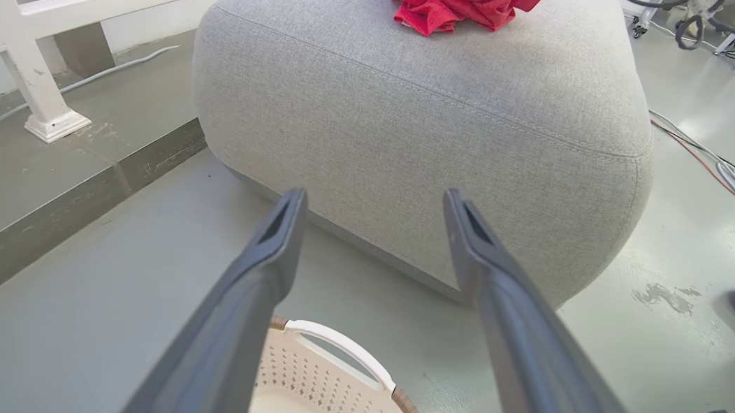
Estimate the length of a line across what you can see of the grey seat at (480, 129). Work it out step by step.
Actual size ≈ 50.0 cm
Edge pixels: (195, 98), (651, 149)
Size in pixels = √((651 - 195)² + (149 - 98)²) = 459 px
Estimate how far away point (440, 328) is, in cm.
48.1
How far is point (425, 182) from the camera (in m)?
0.334
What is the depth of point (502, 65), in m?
0.321
